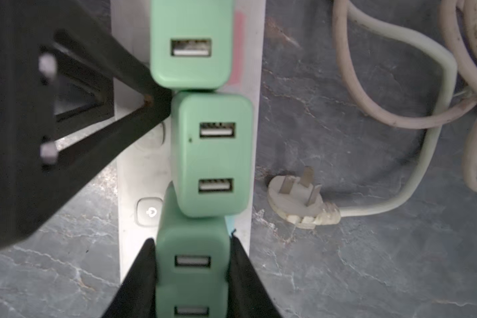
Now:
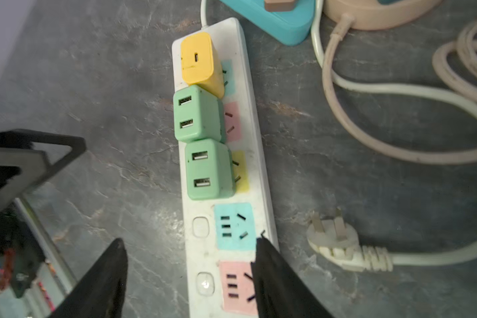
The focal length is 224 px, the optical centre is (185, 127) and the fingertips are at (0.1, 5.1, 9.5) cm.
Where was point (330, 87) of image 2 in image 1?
[345, 19]
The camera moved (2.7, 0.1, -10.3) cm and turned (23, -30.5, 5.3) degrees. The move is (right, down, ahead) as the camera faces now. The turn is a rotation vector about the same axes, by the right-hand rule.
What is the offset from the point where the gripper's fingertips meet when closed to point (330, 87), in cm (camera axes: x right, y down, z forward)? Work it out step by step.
Same point in image 1: (345, 19)
Lens distortion: small
Without the rotation = (345, 19) rotated by (-23, 30.5, -5.3) degrees = (583, 46)
Parallax in x = 583 - 330 = 253 px
Pixels from centre = 583 - 185 = 398 px
Depth = (focal length · move right - pixels from centre · move ahead) / parallax = (224 · 2.7 - 398 · (-10.3)) / 253 = (604.8 - (-4099.4)) / 253 = 4704.2 / 253 = 18.6 cm
Right of the camera ≈ 12.0 cm
Down from the camera ≈ -3.1 cm
Offset = (right, down, depth) - fingertips = (12.0, -3.1, 18.6) - (0.1, 5.1, 9.5) = (11.9, -8.2, 9.1) cm
Between the fingers? no
